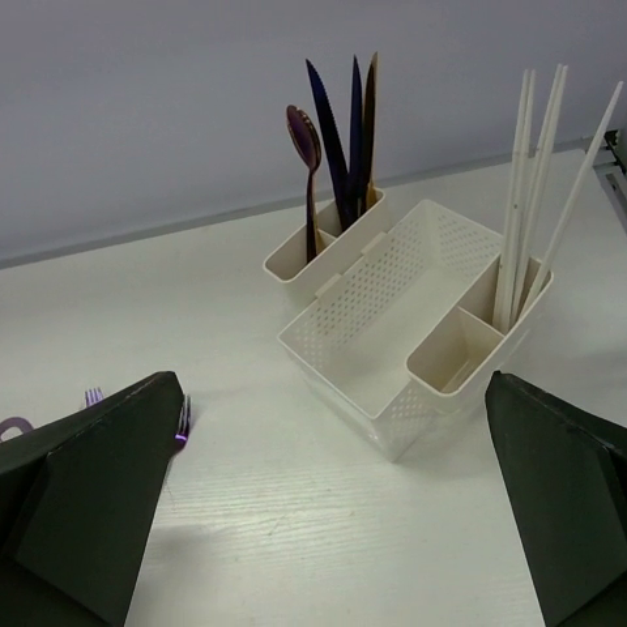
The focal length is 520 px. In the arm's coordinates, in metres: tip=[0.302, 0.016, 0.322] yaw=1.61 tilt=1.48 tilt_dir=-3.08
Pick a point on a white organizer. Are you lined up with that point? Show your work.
White organizer: at (396, 345)
Spot straight below the gripper: (428, 569)
Gap right in the image ≈ -0.011 m
Gap up in the image ≈ 0.206 m
Image right, in the arm's axes = (cos(yaw), sin(yaw)) = (cos(1.61), sin(1.61)) = (-0.039, 0.999)
Image up, in the arm's axes = (-sin(yaw), cos(yaw)) = (-0.999, -0.039)
Move = gap right · image right + gap up · image up = -0.011 · (-0.039, 0.999) + 0.206 · (-0.999, -0.039) = (-0.205, -0.019) m
Target = tip + move = (0.302, 0.016) + (-0.205, -0.019) = (0.097, -0.003) m
Distance to move = √((-0.205)² + (-0.019)²) = 0.206 m
Lined up (within 0.02 m)? 0.206 ≥ 0.02, so no
